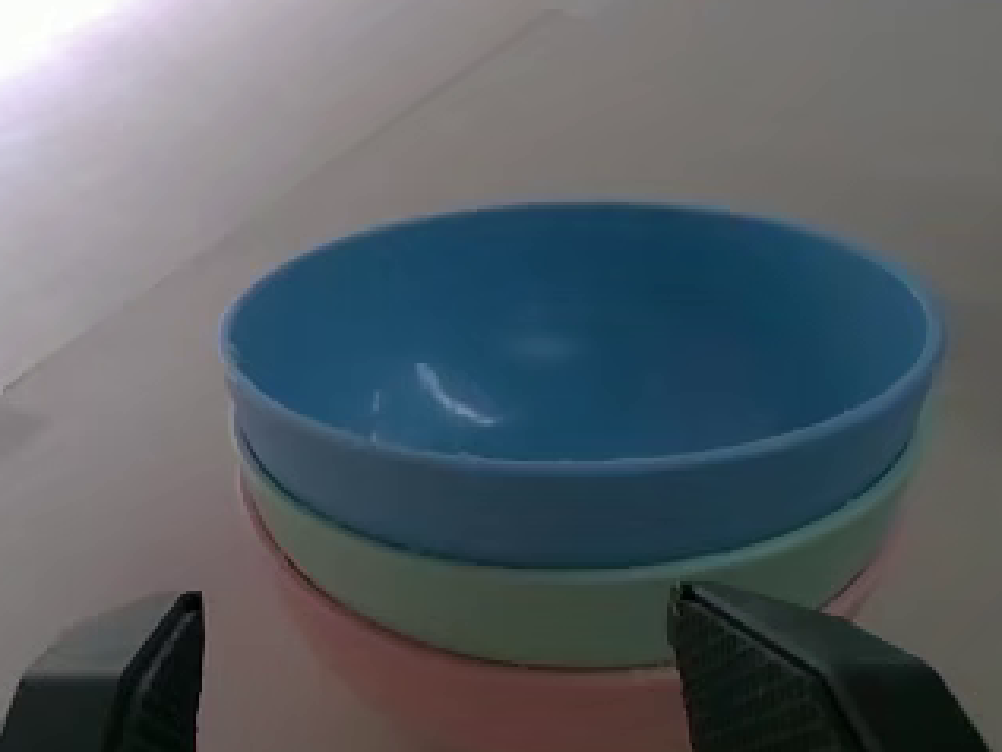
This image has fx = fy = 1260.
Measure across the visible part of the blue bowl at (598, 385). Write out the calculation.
Physical size ≈ 11.2 cm
Edges: (232, 385), (930, 385)
Size in the image = 930 − 232 = 698 px
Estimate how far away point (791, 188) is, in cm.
43.5
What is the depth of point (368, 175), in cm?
47.8
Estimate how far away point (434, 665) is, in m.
0.211
